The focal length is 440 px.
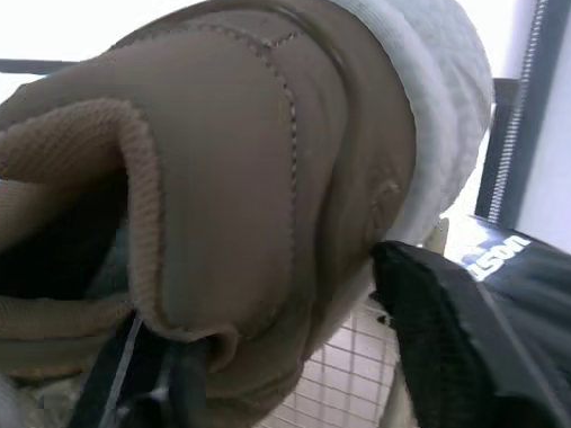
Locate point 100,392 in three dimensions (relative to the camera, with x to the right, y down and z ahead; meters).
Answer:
(-0.026, 0.025, 0.061)

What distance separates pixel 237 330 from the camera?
7.6 cm

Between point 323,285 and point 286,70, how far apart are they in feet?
0.146

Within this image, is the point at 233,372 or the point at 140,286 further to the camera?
the point at 233,372

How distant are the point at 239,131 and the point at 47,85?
0.029 m

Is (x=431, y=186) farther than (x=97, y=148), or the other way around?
(x=431, y=186)

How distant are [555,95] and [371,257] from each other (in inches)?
21.13

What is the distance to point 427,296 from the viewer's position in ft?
0.250

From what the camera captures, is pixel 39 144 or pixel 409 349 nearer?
pixel 39 144

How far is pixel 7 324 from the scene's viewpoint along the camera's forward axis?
73 millimetres

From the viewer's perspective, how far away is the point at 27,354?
7.4 cm

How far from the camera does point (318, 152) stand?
0.083 metres

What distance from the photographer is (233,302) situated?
73 mm

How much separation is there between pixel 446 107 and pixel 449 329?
0.204ft

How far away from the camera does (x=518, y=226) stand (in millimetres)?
611

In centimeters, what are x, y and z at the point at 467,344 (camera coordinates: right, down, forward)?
(2.6, 1.8, 6.4)

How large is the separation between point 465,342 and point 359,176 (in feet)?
0.136

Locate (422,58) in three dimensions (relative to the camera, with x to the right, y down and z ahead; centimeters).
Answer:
(3.2, -3.7, 10.5)

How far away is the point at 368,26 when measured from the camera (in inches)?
4.01

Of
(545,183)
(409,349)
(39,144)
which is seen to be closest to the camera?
(39,144)

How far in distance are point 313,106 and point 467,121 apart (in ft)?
0.186

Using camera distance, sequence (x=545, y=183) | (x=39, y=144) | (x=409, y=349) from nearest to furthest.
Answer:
(x=39, y=144) < (x=409, y=349) < (x=545, y=183)

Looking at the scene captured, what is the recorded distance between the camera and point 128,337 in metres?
0.062
